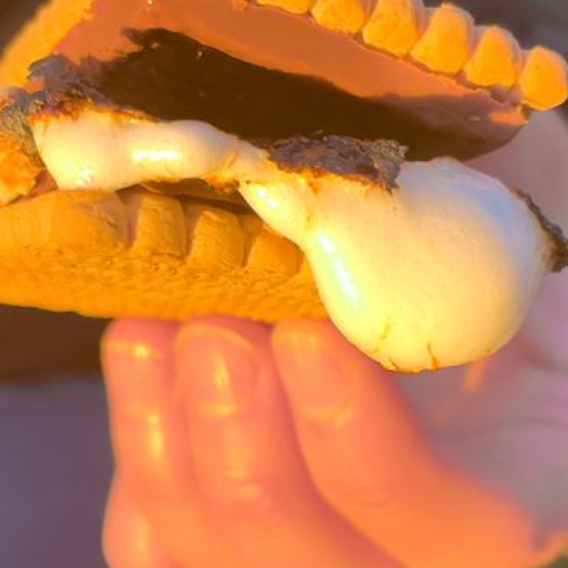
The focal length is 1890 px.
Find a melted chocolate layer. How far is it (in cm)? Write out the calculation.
Position in the image: (295, 57)
Edges: (97, 0), (521, 123)
Span in pixels = sqrt((521 - 97)**2 + (123 - 0)**2) = 441 px
True span ~ 6.0 cm
Depth = focal length * true span / span in pixels = 1890 * 6.0 / 441 = 25.7 cm
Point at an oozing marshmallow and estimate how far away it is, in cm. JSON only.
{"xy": [346, 229], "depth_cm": 25.5}
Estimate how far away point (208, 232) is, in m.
0.253
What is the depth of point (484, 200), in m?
0.263
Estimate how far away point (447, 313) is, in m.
0.258
